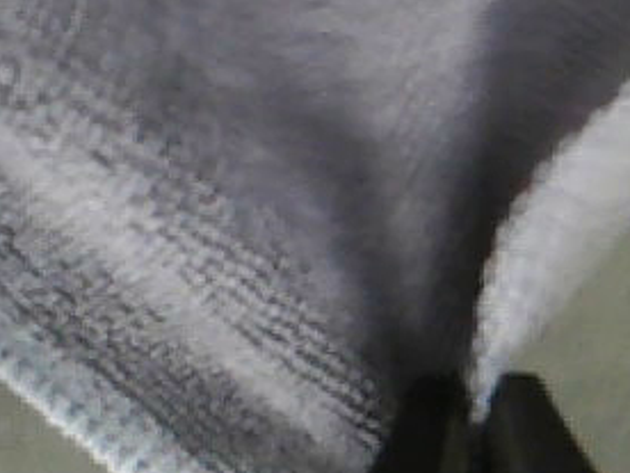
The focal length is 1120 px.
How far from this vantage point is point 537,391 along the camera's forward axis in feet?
0.37

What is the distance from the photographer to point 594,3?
0.14 metres

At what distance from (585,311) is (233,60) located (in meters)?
0.08

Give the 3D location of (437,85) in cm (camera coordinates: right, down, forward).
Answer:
(1.5, -1.9, 14.2)

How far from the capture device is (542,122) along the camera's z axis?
14.5 centimetres

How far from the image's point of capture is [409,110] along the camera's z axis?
0.469 ft

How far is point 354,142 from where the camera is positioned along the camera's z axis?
0.14m

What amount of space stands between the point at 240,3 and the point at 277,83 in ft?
0.04

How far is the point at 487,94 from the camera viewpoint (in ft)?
0.47

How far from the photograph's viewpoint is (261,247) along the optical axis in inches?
5.80

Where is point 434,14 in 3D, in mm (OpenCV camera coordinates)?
(15, -28, 138)

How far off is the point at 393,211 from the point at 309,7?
1.11 inches

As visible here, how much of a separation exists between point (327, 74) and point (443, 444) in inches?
2.26

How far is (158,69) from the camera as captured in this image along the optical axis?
0.14 metres

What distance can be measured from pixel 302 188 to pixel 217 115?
0.046 feet

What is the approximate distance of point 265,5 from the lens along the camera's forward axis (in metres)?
0.14

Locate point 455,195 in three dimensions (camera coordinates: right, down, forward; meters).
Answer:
(0.018, -0.005, 0.146)
